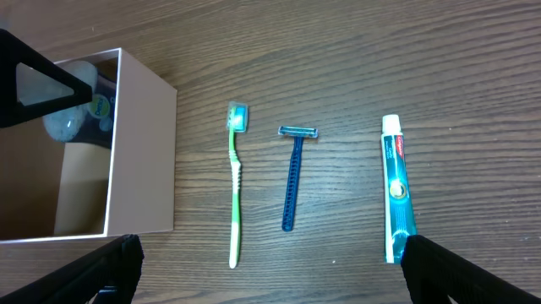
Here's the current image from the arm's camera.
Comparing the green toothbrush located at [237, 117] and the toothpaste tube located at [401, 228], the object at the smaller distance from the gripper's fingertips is the toothpaste tube.
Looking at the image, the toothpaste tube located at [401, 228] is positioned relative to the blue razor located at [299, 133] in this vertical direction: down.
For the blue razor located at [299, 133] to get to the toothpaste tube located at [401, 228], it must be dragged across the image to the right.
